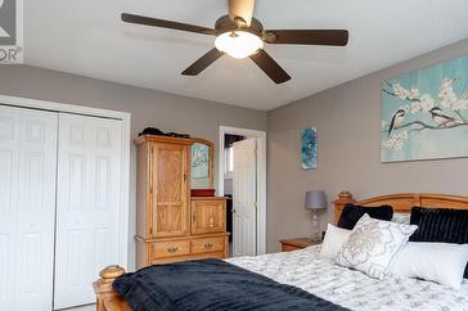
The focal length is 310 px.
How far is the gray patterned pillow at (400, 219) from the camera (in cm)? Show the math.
Opposite edges: (392, 217), (410, 218)
Actual size ≈ 14.8 cm
Apparent size = √((410 − 392)² + (218 − 217)²) = 18 px
Distance from the camera = focal length × actual size ÷ apparent size = 310 × 14.8 ÷ 18 = 254.9 cm
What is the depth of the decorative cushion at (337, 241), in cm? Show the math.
Opposite edges: (339, 227), (329, 259)
Actual size ≈ 27.5 cm
Apparent size = √((339 − 329)² + (259 − 227)²) = 34 px
Distance from the camera = focal length × actual size ÷ apparent size = 310 × 27.5 ÷ 34 = 250.7 cm
